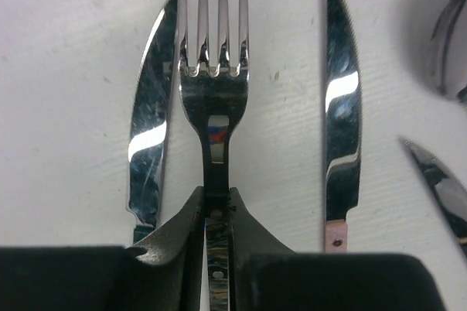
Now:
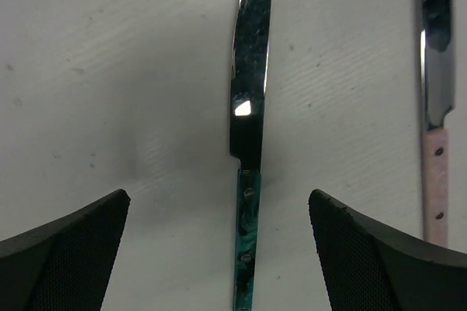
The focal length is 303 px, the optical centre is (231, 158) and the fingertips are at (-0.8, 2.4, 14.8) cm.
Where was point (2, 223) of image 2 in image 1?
out of view
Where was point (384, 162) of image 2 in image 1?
[285, 240]
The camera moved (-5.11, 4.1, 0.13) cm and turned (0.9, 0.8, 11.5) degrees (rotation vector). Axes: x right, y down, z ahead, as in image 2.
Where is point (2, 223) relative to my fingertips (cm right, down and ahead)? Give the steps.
Same point in image 1: out of view, so can't triangulate
Estimated depth ~ 16.9 cm
Right of the camera ~ -13.0 cm
Down from the camera ~ 3.7 cm
From the fingertips = (right, down, depth) - fingertips = (-13.0, 3.7, 16.9) - (-0.8, 2.4, 14.8) = (-12.2, 1.3, 2.1) cm
Would the fingertips close on that exact spot? no
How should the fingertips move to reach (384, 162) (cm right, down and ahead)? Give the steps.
Same point in image 1: (285, 240)
Lens distortion: small
With the camera's turn undone = (285, 240) rotated by (-0.9, -0.8, -11.5) degrees = (297, 233)
Parallax in x = 297 - 384 = -87 px
Pixels from centre = 297 - 231 = 66 px
Depth = (focal length * move right - pixels from centre * move ahead) / parallax = (303 * (-5.11) - 66 * 0.13) / (-87) = (-1548.33 - 8.58) / (-87) = -1556.91 / (-87) = 17.9 cm
Right of the camera ~ 9.2 cm
Down from the camera ~ 0.2 cm
From the fingertips = (right, down, depth) - fingertips = (9.2, 0.2, 17.9) - (-0.8, 2.4, 14.8) = (10.0, -2.2, 3.1) cm
Would the fingertips close on that exact spot? no
